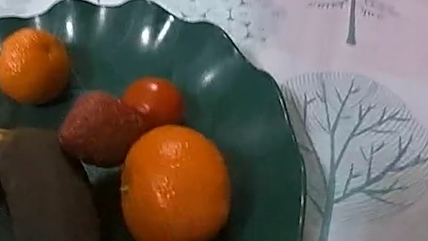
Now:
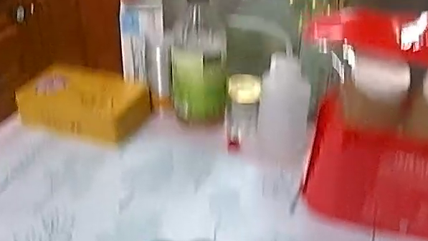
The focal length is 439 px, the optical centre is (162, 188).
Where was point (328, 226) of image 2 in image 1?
out of view
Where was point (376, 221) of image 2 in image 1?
out of view
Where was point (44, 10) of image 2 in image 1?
out of view
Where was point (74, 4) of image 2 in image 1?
out of view
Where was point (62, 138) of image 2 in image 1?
out of view
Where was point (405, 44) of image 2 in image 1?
out of view
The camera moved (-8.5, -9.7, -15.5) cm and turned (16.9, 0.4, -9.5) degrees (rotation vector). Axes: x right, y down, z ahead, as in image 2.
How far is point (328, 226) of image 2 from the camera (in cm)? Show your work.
Match in image 1: out of view, so can't triangulate
Estimated depth ≈ 45.6 cm
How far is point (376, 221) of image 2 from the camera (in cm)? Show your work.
Match in image 1: out of view, so can't triangulate
Estimated depth ≈ 42.9 cm
